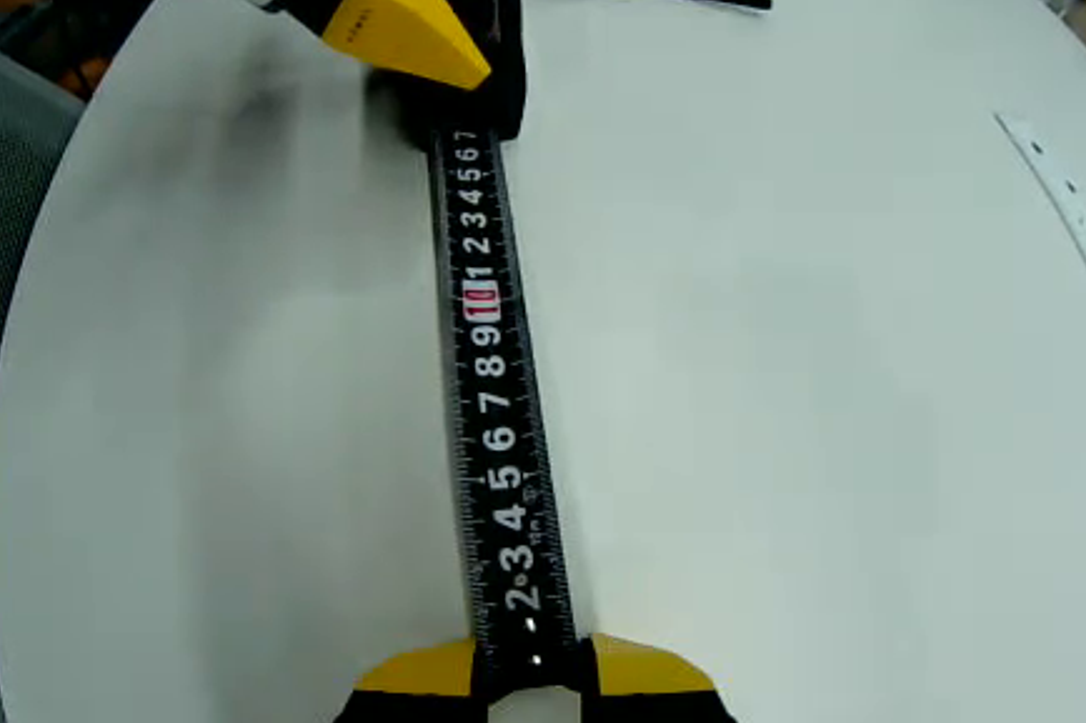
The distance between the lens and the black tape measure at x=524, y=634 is 109 millimeters.
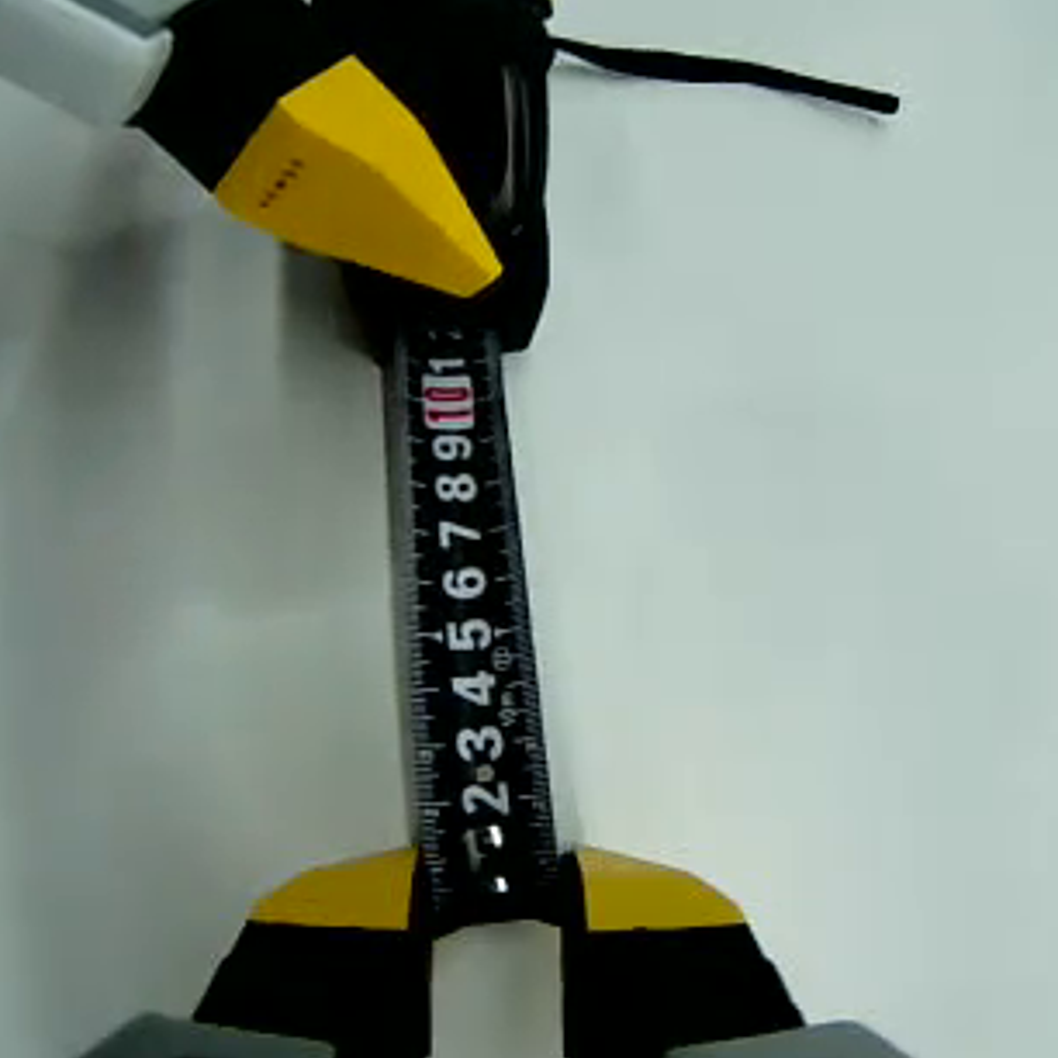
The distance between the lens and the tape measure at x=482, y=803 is 113 millimeters.
